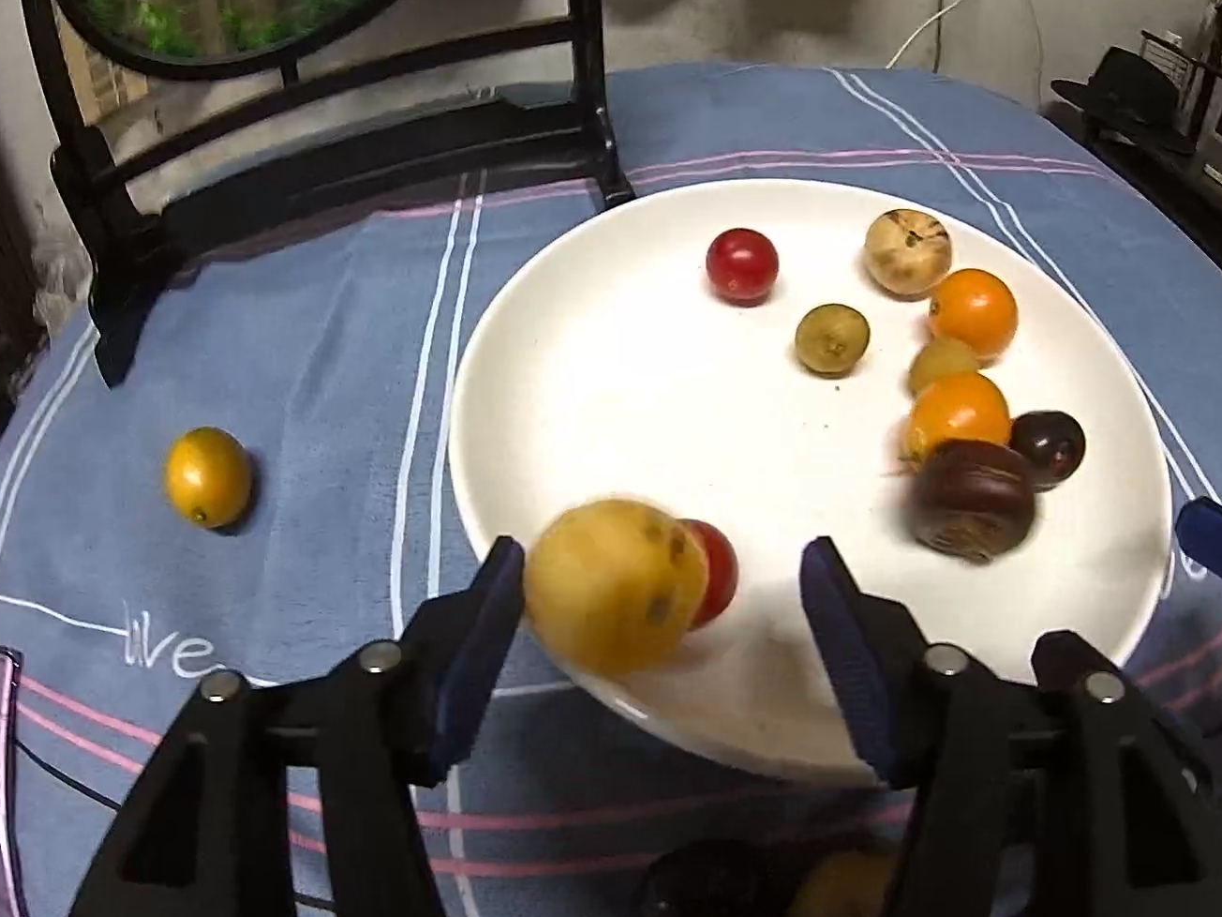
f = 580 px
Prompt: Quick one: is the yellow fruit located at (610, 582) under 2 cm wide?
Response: Nope.

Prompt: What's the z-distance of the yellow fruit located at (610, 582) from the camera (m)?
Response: Its depth is about 0.103 m.

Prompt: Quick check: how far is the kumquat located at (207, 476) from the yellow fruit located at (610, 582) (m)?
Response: Roughly 0.169 m.

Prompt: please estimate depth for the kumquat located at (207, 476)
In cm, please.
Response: Approximately 16.3 cm.

